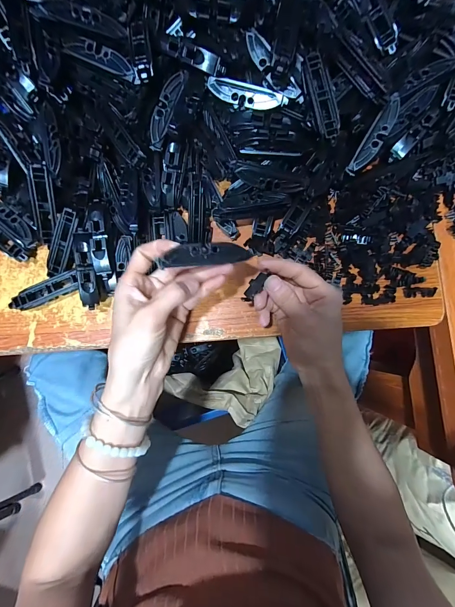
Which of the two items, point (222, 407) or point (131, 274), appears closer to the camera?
point (131, 274)

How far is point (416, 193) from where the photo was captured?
0.318 m

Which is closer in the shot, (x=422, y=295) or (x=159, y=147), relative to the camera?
(x=159, y=147)

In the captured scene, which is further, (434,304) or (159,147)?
(434,304)

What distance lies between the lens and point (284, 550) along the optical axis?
29.2 cm

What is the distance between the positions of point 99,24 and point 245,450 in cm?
52.9

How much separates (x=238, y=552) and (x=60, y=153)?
41.9 centimetres

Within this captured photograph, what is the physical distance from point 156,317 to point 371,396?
515mm

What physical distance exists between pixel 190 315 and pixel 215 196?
0.134 metres

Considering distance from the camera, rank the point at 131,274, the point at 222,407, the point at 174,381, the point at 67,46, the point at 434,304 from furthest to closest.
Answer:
the point at 174,381
the point at 222,407
the point at 434,304
the point at 67,46
the point at 131,274

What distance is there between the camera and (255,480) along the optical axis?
36.6cm

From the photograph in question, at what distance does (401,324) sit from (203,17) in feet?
1.198

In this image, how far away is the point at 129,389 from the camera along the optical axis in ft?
0.738

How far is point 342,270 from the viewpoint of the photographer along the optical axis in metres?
0.319

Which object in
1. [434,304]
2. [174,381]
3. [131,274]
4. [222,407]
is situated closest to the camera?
[131,274]

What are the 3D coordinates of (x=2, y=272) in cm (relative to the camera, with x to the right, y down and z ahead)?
(-24.4, -3.4, 30.7)

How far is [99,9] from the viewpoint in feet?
0.848

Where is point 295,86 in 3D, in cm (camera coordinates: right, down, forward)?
(6.4, -20.6, 26.8)

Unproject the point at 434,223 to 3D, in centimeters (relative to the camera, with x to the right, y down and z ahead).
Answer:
(24.3, -9.4, 33.2)

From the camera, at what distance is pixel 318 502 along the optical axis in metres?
0.366

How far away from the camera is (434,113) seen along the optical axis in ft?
0.969

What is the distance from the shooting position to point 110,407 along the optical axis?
0.742ft

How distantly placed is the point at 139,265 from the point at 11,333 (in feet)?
0.582
